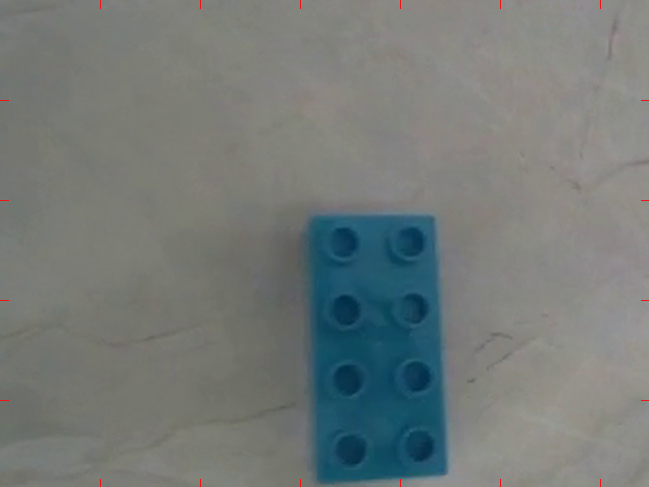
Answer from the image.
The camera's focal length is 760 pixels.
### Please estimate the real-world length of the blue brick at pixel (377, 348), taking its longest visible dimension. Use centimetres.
6.3

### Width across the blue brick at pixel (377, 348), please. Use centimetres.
3.2

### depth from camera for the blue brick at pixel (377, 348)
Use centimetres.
17.9

